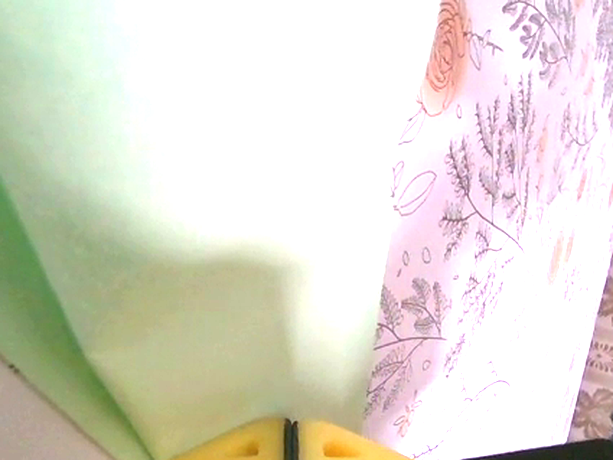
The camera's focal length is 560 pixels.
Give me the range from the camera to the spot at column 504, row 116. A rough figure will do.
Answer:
18 cm.
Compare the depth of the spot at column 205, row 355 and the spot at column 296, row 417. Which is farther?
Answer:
The spot at column 296, row 417.
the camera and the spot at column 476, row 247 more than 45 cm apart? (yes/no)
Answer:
No.
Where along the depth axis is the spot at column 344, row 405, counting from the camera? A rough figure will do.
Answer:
11 cm.
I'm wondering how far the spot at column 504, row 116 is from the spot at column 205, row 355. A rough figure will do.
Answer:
14 cm.
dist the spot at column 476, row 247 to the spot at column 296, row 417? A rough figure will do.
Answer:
10 cm.
